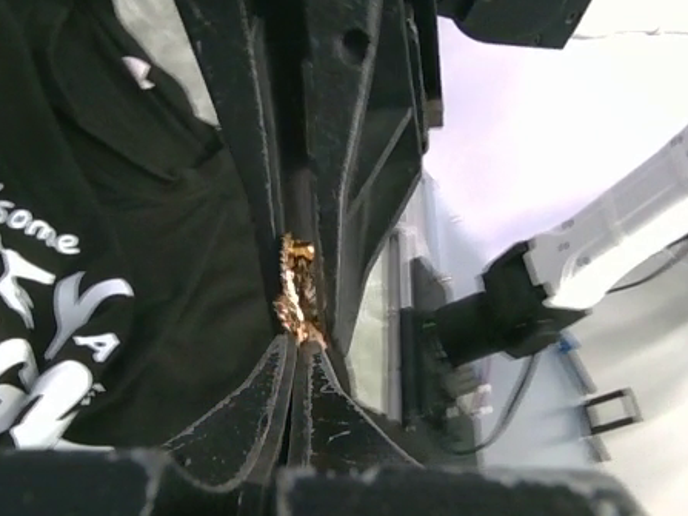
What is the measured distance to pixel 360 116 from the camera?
14.8 centimetres

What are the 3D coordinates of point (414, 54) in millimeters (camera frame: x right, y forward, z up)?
(19, 170, 56)

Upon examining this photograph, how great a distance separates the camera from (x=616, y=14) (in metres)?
0.266

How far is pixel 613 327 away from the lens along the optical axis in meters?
1.130

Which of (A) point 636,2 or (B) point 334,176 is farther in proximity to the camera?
(A) point 636,2

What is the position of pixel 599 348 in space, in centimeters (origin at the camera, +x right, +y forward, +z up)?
(48.8, 115.8, -17.4)

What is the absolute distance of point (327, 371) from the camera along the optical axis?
0.383 feet

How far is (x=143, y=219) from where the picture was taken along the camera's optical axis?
0.346 metres

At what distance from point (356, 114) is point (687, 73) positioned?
70.7 cm

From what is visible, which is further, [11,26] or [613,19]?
[11,26]

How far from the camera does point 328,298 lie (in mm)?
156

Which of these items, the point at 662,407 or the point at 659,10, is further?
the point at 662,407

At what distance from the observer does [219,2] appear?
0.142 metres

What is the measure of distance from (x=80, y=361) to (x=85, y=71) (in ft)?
0.671

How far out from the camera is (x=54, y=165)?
30.3 cm

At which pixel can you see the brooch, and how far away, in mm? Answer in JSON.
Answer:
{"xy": [294, 285], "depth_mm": 159}

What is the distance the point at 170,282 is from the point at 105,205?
0.180 feet

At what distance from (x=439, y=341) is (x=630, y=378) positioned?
0.791 m
